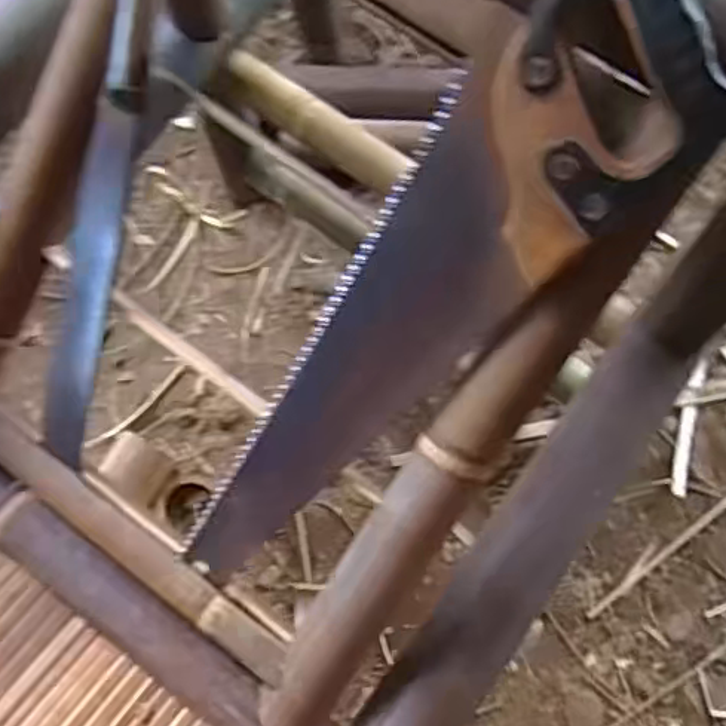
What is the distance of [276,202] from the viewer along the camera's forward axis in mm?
1061

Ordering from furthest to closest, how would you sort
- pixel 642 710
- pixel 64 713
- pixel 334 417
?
pixel 642 710, pixel 64 713, pixel 334 417

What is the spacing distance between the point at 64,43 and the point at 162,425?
1.737 feet

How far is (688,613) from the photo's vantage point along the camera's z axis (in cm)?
95.0

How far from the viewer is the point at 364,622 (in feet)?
1.91

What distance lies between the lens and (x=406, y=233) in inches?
20.45

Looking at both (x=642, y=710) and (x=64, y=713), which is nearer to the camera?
(x=64, y=713)

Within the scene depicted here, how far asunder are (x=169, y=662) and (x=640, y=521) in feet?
1.92

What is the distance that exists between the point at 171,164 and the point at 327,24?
0.27m

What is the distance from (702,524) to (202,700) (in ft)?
2.06

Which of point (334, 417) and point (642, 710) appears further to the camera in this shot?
point (642, 710)

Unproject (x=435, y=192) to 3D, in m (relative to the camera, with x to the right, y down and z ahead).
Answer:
(0.042, -0.099, 0.506)

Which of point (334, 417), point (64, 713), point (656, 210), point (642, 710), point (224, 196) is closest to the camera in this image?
point (656, 210)

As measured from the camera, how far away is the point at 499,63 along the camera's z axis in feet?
1.55

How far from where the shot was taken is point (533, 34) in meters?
0.46

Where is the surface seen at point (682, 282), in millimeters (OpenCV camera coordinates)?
(236, -59, 640)

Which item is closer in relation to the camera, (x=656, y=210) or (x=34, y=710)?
(x=656, y=210)

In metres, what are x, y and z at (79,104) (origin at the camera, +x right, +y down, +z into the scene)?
(-0.202, -0.183, 0.621)

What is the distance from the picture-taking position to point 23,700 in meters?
0.64

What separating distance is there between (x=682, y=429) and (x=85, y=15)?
2.499 ft

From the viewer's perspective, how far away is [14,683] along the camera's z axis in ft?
2.11

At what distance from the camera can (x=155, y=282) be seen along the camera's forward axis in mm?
1082

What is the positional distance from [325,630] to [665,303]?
357mm
